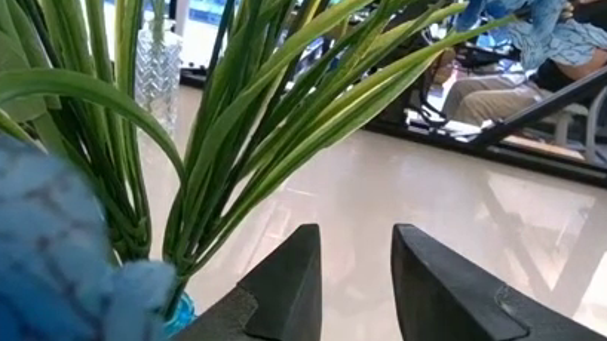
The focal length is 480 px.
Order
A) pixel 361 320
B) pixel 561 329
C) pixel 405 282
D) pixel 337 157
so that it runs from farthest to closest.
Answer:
pixel 337 157
pixel 361 320
pixel 405 282
pixel 561 329

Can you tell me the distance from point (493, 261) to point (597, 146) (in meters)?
0.370

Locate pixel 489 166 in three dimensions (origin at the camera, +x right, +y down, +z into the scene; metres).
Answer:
(0.276, -0.006, 0.709)

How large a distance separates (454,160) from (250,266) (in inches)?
16.43

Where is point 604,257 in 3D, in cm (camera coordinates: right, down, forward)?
(33.2, 9.6, 52.0)

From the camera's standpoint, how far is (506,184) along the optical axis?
2.167ft

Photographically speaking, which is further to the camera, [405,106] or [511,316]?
[405,106]

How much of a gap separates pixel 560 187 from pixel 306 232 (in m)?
0.687

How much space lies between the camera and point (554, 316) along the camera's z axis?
0.065m

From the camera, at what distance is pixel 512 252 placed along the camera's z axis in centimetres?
49.4

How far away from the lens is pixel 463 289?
0.073m

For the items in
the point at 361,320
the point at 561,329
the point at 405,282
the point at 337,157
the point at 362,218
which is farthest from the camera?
the point at 337,157

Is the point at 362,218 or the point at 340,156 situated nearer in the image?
the point at 362,218

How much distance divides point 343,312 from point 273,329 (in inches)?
12.84

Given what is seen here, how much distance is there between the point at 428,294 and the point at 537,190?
65.8cm

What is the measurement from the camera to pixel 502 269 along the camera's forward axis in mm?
464

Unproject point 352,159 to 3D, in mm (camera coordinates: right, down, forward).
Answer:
(66, -15, 651)

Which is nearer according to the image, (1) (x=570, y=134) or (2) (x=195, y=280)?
(2) (x=195, y=280)

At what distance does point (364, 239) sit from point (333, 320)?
12.5 centimetres

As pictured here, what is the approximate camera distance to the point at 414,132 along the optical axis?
0.747 m

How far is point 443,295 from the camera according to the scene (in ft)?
0.242

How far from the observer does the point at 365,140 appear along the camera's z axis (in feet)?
2.401

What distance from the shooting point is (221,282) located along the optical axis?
0.379 meters
